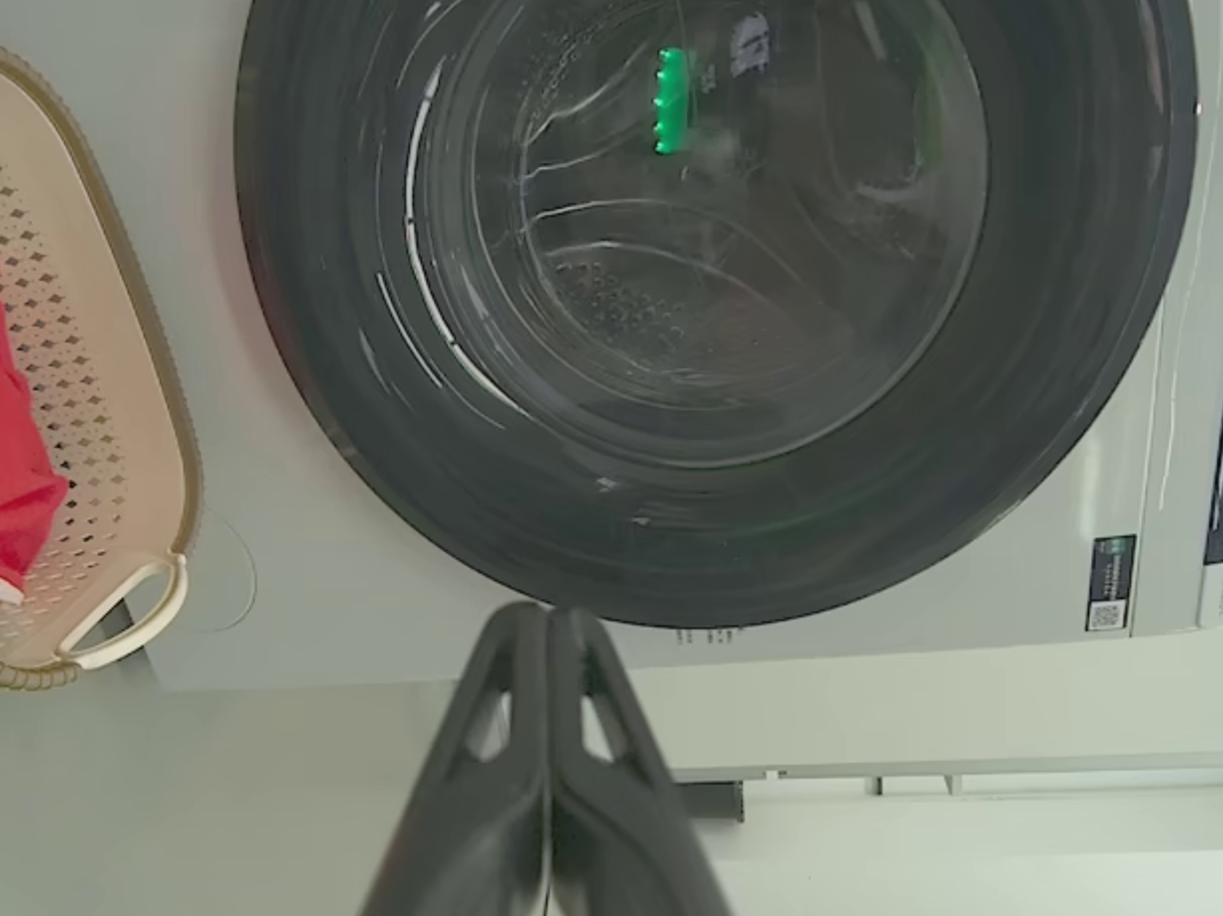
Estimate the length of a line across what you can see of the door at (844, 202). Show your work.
True size ≈ 43.4 cm
Edges: (240, 202), (1186, 202)
Apparent size = 1186 − 240 = 946 px
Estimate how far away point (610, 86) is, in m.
0.483
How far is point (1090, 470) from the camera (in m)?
0.538
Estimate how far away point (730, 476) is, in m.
0.536
